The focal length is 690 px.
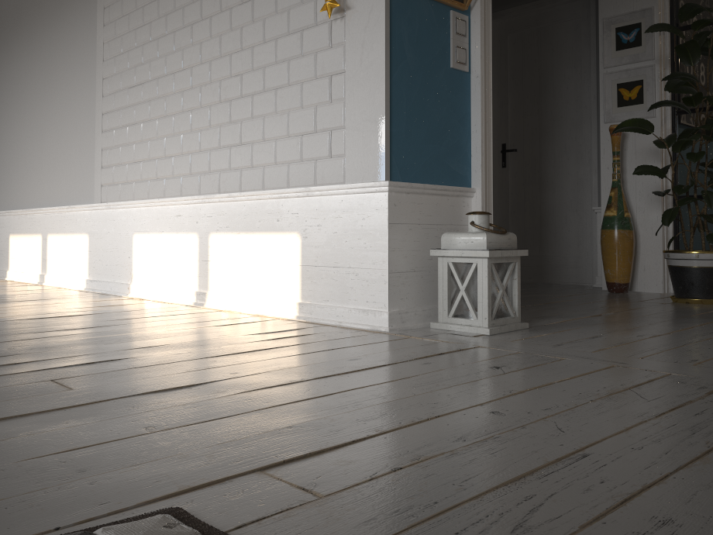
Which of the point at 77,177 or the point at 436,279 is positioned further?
the point at 77,177

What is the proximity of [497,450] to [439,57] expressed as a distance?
6.88ft

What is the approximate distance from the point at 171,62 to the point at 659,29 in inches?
113

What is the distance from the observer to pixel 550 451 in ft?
4.03

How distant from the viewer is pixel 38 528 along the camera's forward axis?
92 cm

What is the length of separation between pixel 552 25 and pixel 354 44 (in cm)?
327

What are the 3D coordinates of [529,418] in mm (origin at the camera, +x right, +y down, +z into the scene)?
(359, 311, 1451)

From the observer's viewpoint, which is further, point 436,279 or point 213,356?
point 436,279

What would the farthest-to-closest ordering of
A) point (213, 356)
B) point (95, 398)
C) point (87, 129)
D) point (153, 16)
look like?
point (87, 129)
point (153, 16)
point (213, 356)
point (95, 398)

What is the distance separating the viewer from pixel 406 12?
9.10ft

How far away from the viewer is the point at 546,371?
194 cm

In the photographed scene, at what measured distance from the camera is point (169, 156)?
3.92 meters

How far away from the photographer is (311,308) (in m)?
3.06

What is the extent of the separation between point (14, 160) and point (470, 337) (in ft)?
15.9

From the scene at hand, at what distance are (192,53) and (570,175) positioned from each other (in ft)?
10.3

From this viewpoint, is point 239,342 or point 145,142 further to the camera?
point 145,142

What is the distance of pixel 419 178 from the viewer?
2862 millimetres

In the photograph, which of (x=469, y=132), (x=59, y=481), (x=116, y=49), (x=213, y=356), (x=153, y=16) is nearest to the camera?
(x=59, y=481)

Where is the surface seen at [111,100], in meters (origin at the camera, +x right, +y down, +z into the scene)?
(-1.61, -1.10, 4.44)

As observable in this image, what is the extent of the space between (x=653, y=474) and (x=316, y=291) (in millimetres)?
2059

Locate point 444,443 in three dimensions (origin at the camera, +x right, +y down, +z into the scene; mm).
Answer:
(161, 319, 1283)

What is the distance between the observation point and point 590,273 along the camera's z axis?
5.31 m

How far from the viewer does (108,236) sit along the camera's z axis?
4.55 m
